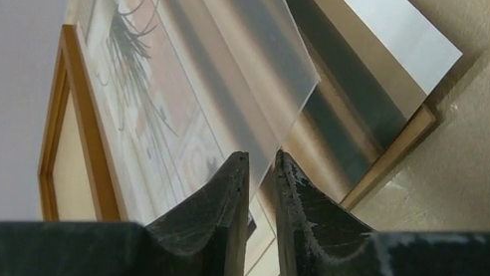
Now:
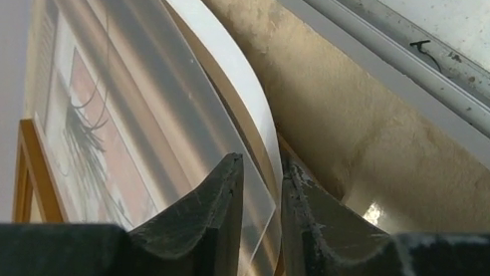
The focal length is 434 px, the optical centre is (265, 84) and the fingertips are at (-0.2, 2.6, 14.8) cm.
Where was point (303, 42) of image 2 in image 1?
out of view
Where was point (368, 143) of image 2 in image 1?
[489, 54]
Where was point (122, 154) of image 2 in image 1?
[169, 60]
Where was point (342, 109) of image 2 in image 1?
[460, 13]
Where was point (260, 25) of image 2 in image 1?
out of view
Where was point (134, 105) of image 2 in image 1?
[191, 8]
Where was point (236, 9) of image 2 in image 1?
out of view
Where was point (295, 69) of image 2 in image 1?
out of view
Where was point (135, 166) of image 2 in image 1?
[184, 72]
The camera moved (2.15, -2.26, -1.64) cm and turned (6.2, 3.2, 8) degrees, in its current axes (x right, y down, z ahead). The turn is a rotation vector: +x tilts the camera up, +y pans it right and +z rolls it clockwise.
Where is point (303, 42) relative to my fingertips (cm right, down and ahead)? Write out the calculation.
Match in image 1: out of view, so can't triangulate
Depth by eye ≈ 16.2 cm
Right of the camera = (x - centre x) · depth / focal length = (303 - 265) · 16.2 / 434 = 1.4 cm
Down from the camera = (y - centre y) · depth / focal length = (42 - 84) · 16.2 / 434 = -1.6 cm
Offset = (right, down, depth) - fingertips = (1.4, -1.6, 16.2) - (-0.2, 2.6, 14.8) = (1.6, -4.2, 1.4) cm
Would closing now pinch that exact spot? no
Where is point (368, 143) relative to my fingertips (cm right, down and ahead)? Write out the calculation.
Match in image 1: (489, 54)
Lens distortion: small
Without the rotation = (489, 54) rotated by (-6.2, -3.2, -8) degrees = (455, 73)
Parallax in x = 455 - 368 = 87 px
Pixels from centre = 455 - 265 = 190 px
Depth = (focal length · move right - pixels from centre · move ahead) / parallax = (434 · 2.15 - 190 · (-1.64)) / 87 = (933.1 - (-311.6)) / 87 = 1244.7 / 87 = 14.3 cm
Right of the camera = (x - centre x) · depth / focal length = (368 - 265) · 14.3 / 434 = 3.4 cm
Down from the camera = (y - centre y) · depth / focal length = (143 - 84) · 14.3 / 434 = 1.9 cm
Offset = (right, down, depth) - fingertips = (3.4, 1.9, 14.3) - (-0.2, 2.6, 14.8) = (3.6, -0.7, -0.5) cm
Would closing now pinch that exact spot? maybe
